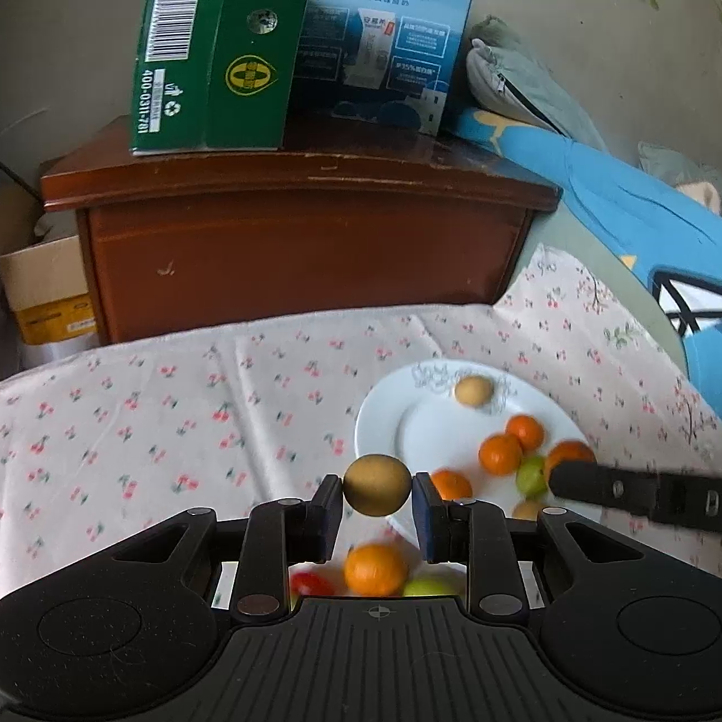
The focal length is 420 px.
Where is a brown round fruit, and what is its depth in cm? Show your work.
Pixel: (375, 482)
Edges: (377, 454), (377, 516)
Apparent size = 516 - 454 = 62 px
Real size ~ 2.2 cm
Distance from the camera = focal length * real size / apparent size = 420 * 2.2 / 62 = 14.9 cm
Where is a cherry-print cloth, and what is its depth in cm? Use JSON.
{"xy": [79, 452], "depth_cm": 24.0}
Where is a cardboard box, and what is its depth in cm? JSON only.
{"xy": [214, 64], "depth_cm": 19.9}
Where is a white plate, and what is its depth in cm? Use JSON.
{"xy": [412, 420], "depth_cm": 32.6}
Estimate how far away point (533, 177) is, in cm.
39.9
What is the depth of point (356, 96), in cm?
45.9
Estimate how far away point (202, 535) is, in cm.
8.1
